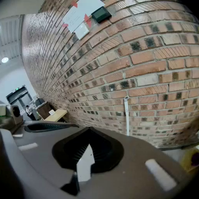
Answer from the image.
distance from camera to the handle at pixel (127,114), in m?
0.429 meters.
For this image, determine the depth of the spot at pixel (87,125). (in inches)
37.6 inches.
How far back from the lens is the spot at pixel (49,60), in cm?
48.8 centimeters.
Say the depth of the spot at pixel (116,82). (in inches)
14.2 inches.
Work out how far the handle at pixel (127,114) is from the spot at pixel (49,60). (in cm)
102.3 centimeters.
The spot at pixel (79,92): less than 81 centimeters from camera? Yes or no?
Yes.
